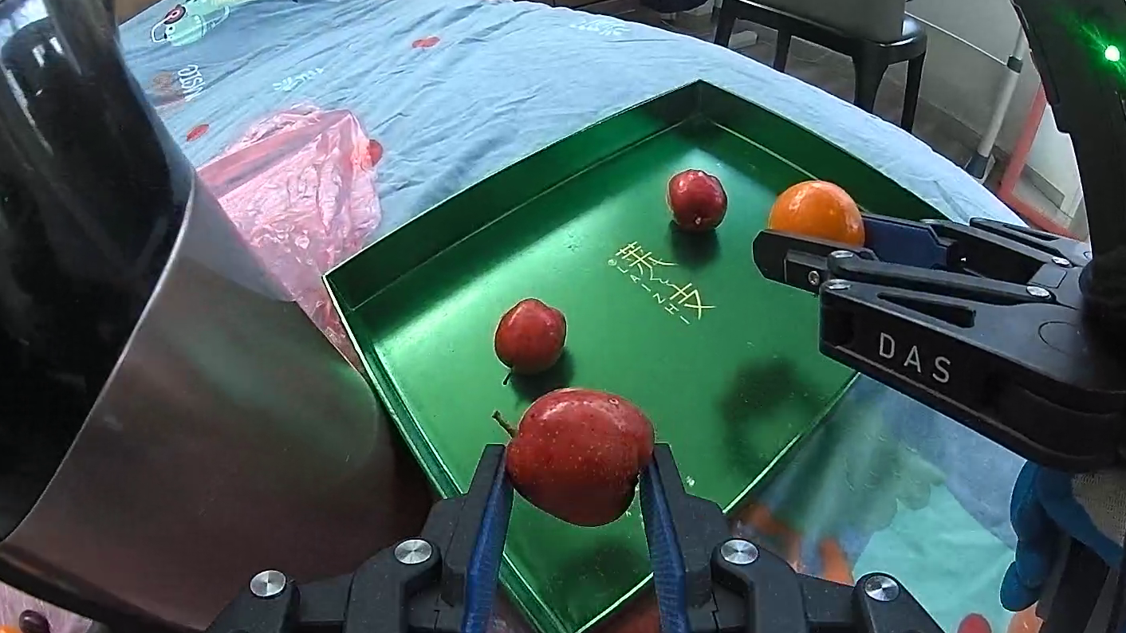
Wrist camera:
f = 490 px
Q1. Where along the depth axis is the orange @ (x=815, y=213), counting from the camera? In centimeters, please. Digits only.
A1. 15.7

Q2. Is the breadth of the red apple @ (x=580, y=467) smaller than 1 cm? Answer yes or no.
A2. No

Q3. Say the depth of the red apple @ (x=580, y=467). In centimeters, please. Digits only.
A3. 10.1

